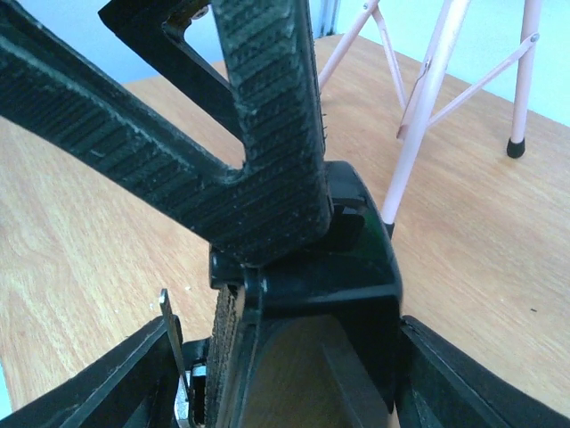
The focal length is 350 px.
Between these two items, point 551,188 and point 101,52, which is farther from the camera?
point 101,52

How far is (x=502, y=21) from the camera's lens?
0.525 meters

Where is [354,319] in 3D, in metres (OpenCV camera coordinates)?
(0.013, 0.019, 0.062)

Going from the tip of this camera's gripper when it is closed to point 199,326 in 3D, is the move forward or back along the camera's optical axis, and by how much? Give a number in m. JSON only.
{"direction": "forward", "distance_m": 0.160}

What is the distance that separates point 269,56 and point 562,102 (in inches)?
25.00

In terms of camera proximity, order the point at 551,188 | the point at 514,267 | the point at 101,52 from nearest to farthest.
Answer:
the point at 514,267
the point at 551,188
the point at 101,52

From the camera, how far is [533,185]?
0.404 meters

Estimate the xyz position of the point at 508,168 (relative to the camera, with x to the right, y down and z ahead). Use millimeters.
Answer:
(276, -52, 425)

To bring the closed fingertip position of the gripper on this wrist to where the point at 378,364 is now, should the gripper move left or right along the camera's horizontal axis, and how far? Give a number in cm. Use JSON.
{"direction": "right", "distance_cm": 1.9}

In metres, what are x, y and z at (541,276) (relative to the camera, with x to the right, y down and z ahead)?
(0.232, 0.058, 0.309)

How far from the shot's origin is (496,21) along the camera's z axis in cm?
53.2

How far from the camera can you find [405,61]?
0.648 meters

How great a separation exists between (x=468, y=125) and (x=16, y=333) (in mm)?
557

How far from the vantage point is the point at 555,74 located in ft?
1.643

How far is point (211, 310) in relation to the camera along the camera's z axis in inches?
10.49

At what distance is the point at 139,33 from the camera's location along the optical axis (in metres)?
0.105

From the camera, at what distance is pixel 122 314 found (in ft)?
0.851

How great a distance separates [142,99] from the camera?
48.5 centimetres

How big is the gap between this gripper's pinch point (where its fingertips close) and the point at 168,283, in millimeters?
208

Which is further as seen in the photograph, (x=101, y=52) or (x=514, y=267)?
(x=101, y=52)

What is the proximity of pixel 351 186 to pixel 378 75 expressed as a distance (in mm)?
587

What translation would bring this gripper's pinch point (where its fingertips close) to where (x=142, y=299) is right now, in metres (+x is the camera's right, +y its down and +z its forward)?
(-0.108, 0.034, 0.174)

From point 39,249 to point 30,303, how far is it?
0.178 feet

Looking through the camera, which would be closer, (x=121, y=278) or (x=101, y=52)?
(x=121, y=278)

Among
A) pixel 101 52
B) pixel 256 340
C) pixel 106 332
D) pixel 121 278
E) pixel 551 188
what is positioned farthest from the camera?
pixel 101 52

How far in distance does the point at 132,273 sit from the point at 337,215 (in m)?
0.262

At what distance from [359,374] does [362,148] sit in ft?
1.272
